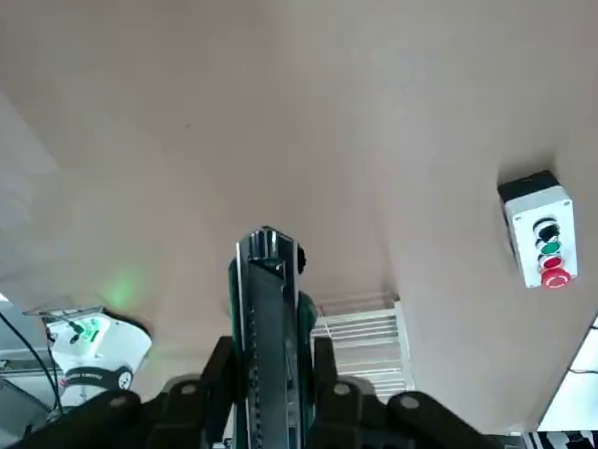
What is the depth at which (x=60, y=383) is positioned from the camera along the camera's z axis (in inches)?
29.12

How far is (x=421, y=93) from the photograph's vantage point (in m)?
0.46

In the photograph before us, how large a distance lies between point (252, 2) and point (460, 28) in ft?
0.72

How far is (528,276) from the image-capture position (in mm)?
574

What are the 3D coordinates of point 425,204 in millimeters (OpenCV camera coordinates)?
(185, -29, 569)

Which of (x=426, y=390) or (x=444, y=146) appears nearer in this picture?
(x=444, y=146)

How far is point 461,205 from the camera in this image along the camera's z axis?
567 mm

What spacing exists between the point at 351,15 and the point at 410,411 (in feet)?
1.35

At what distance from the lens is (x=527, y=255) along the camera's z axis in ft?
1.79

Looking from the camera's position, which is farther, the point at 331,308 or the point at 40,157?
the point at 331,308

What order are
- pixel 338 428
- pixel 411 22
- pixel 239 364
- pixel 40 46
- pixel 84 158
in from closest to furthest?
pixel 338 428
pixel 239 364
pixel 411 22
pixel 40 46
pixel 84 158

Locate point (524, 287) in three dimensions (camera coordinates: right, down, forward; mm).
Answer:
(398, 112, 682)

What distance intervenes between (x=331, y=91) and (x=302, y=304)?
0.38 metres

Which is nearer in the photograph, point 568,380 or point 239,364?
point 239,364

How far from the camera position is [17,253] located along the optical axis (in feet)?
2.23

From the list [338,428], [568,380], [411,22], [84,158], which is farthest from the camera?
[568,380]

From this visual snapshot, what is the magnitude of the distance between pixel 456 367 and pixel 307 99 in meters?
0.71

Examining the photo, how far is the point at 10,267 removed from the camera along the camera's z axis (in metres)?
0.70

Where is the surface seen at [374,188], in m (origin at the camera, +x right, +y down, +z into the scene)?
(0.107, -0.051, 0.554)

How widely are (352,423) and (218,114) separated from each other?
0.45 meters

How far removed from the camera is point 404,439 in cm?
9.5

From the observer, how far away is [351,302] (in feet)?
2.40

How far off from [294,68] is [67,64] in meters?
0.27
